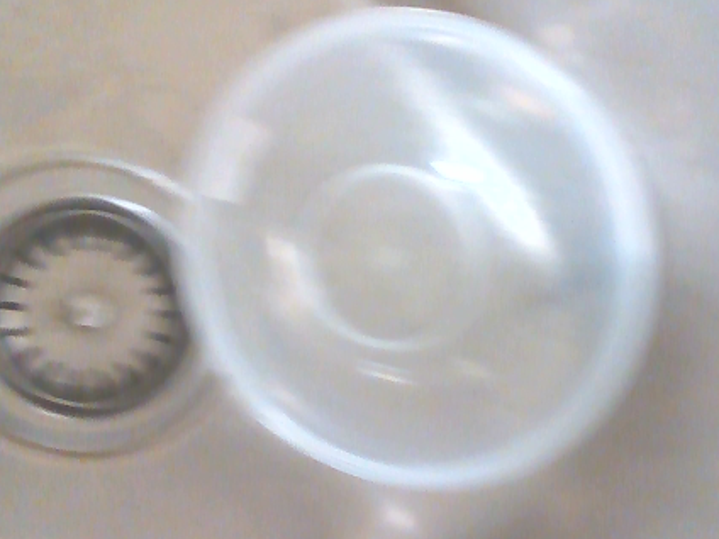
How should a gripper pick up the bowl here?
Pinch it gently by the rim, with one finger inside and one outside, so the thin-looking wall isn't squashed.
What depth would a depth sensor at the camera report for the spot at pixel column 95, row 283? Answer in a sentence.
The spot at pixel column 95, row 283 is at a depth of 429 mm.
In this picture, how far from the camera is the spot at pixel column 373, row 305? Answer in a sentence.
Relative to the camera, the spot at pixel column 373, row 305 sits at a depth of 437 mm.
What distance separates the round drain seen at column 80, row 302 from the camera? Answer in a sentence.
From the lens, the round drain seen at column 80, row 302 is about 428 mm away.
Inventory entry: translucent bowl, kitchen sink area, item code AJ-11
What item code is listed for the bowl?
AJ-11
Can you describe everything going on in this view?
The camera looks down into a pale sink, and the image is rather blurry. A clear, round bowl that looks empty takes up much of the view, with bright reflections on its surface. To its left is a metal drain with a slotted strainer.
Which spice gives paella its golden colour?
Saffron
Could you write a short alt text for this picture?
A translucent round bowl sits beside a metal drain strainer in a sink, seen from above.
